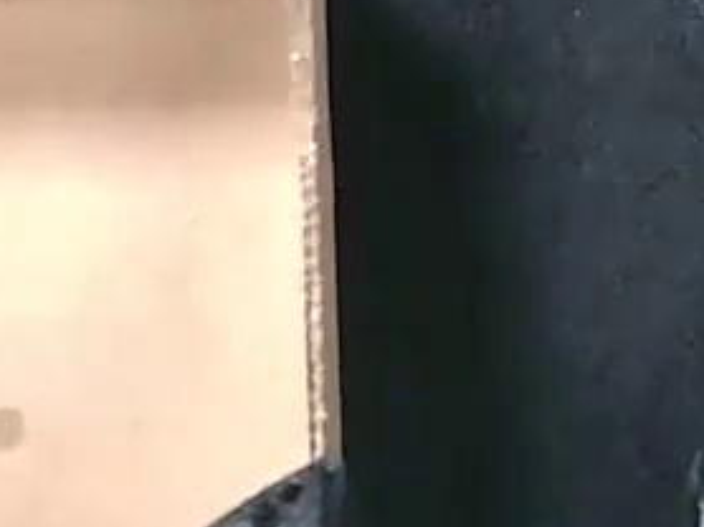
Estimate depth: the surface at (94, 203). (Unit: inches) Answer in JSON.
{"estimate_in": 7.2}
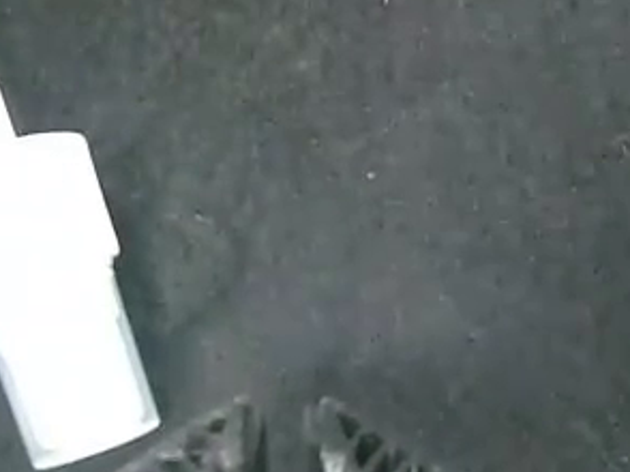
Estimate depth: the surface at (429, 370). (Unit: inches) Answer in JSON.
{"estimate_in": 5.9}
